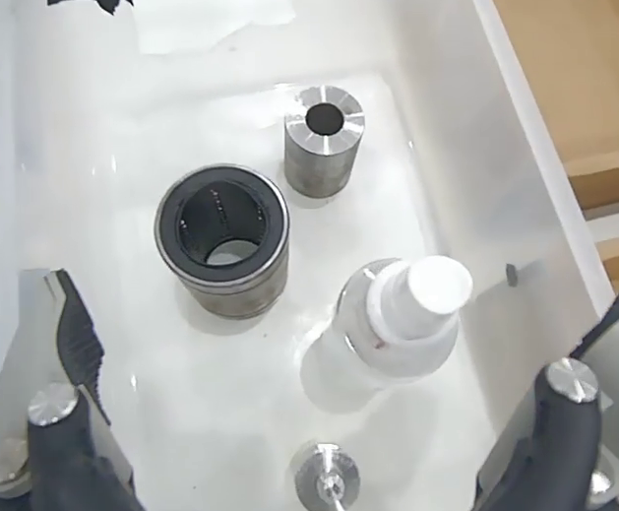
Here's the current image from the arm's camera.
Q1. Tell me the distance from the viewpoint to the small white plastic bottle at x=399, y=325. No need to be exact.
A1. Estimated at 12 centimeters.

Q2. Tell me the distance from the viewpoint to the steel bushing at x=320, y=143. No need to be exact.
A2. Estimated at 22 centimeters.

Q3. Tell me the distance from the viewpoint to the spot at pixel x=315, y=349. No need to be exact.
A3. Estimated at 24 centimeters.

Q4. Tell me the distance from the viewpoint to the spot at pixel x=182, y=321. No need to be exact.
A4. Estimated at 24 centimeters.

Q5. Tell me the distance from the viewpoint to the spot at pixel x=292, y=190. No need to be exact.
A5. Estimated at 26 centimeters.

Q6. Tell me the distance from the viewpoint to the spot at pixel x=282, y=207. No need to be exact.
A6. Estimated at 18 centimeters.

